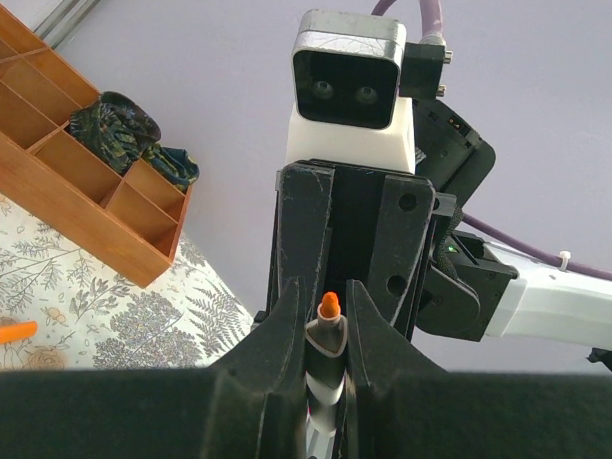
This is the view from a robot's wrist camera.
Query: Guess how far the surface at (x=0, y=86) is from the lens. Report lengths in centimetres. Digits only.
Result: 46.3
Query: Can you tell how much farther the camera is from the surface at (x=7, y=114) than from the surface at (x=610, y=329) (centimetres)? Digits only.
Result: 17.1
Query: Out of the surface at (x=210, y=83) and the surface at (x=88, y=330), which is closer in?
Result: surface at (x=88, y=330)
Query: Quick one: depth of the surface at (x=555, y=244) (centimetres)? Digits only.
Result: 64.4
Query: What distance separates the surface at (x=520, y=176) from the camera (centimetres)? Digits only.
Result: 64.0
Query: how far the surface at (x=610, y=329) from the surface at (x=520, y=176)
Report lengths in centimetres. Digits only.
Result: 38.4
